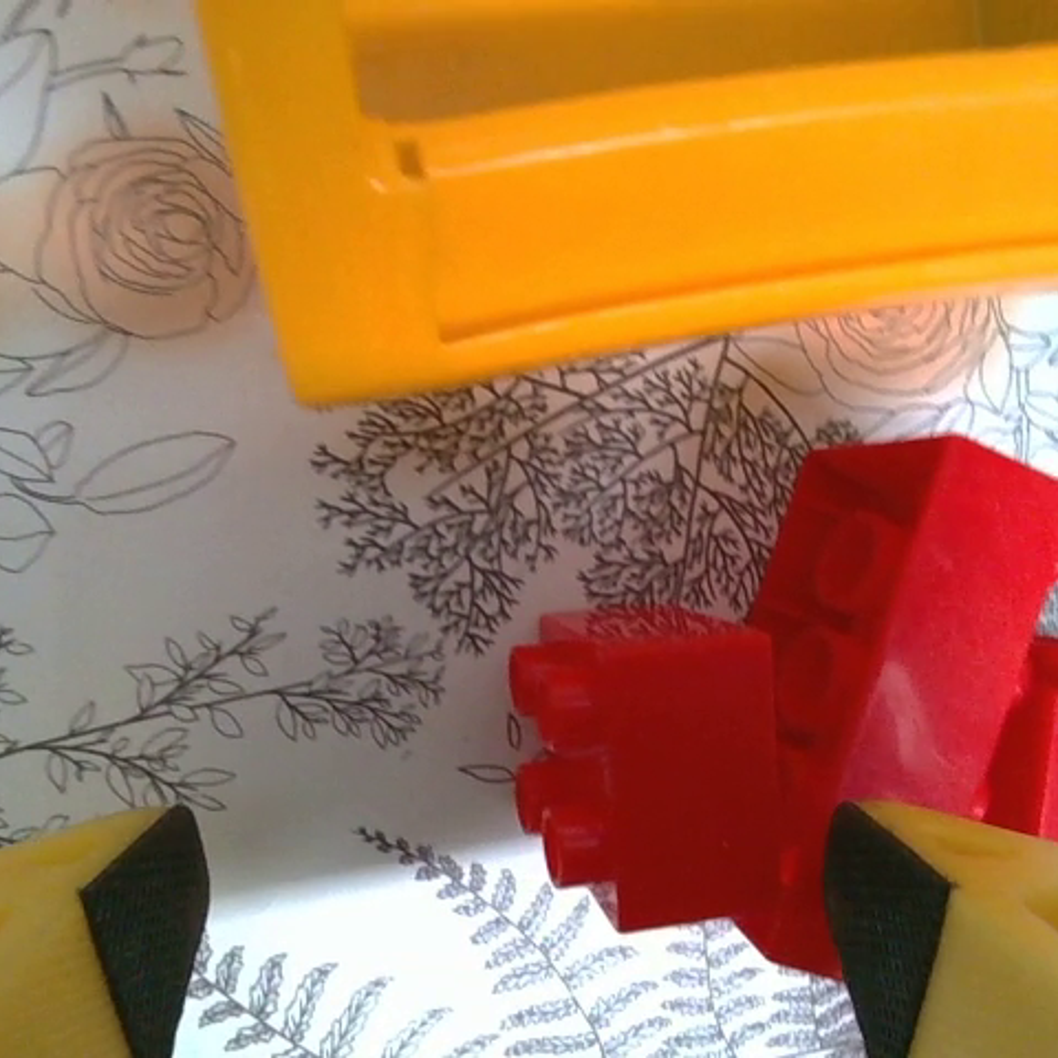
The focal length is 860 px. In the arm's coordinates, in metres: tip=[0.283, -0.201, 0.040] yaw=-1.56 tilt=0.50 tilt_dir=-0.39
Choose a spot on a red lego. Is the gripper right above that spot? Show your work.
Red lego: at (649, 799)
Going straight down, the gripper lands at: (472, 777)
Error right in the picture: about 0.013 m
Error up in the picture: about 0.005 m, after correcting for the viewing angle (in raw pixels, the point is below the landing spot)
Picture right, in the arm's axes = (cos(yaw), sin(yaw)) = (cos(-1.56), sin(-1.56)) = (0.011, -1.000)
Picture up, in the arm's axes = (-sin(yaw), cos(yaw)) = (1.000, 0.011)
Move = error right * picture right + error up * picture up = 0.013 * (0.011, -1.000) + 0.005 * (1.000, 0.011) = (0.005, -0.013) m
Target = tip + move = (0.283, -0.201) + (0.005, -0.013) = (0.288, -0.214) m
Length of the move = sqrt(0.005^2 + (-0.013)^2) = 0.014 m
Lined up (within 0.02 m)? 0.014 < 0.02, so yes
